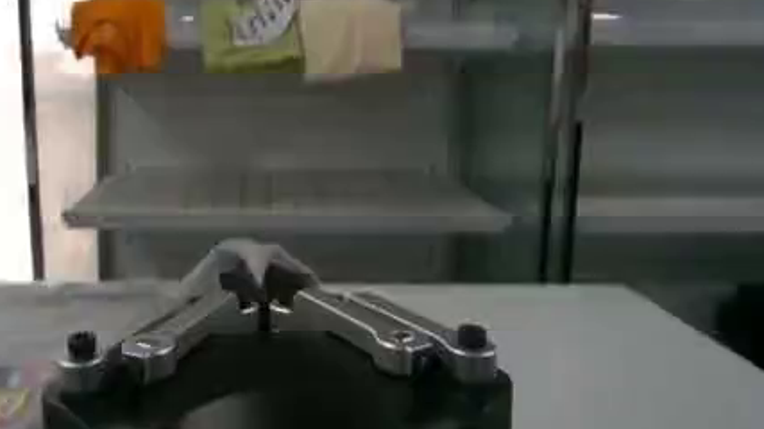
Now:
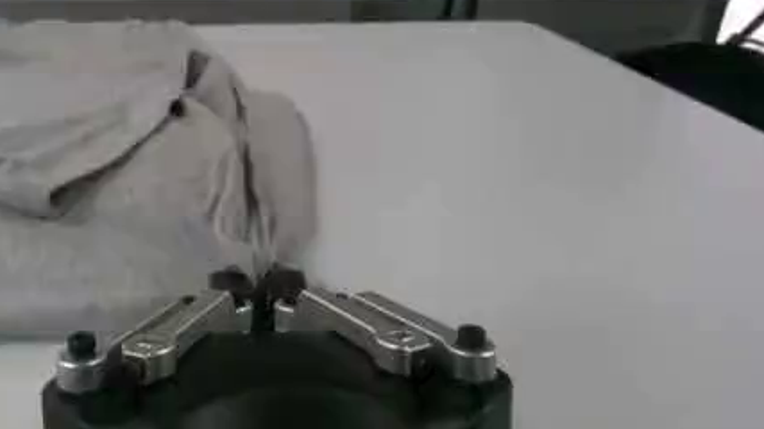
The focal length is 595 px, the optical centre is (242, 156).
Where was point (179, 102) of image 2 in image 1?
hidden
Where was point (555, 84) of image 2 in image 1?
[654, 369]
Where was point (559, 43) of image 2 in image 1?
[656, 316]
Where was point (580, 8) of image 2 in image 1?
[687, 234]
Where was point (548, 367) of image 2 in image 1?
out of view
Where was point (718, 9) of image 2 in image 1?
out of view
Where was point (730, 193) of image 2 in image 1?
out of view
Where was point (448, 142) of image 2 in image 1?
out of view
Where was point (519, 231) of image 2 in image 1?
out of view
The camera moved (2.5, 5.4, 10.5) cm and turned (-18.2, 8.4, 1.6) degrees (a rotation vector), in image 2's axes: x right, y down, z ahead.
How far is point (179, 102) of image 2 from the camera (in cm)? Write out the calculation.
In image 1: hidden, so can't triangulate
Estimated depth ≈ 37.7 cm
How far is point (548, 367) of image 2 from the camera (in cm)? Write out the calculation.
In image 1: out of view, so can't triangulate
Estimated depth ≈ 19.8 cm
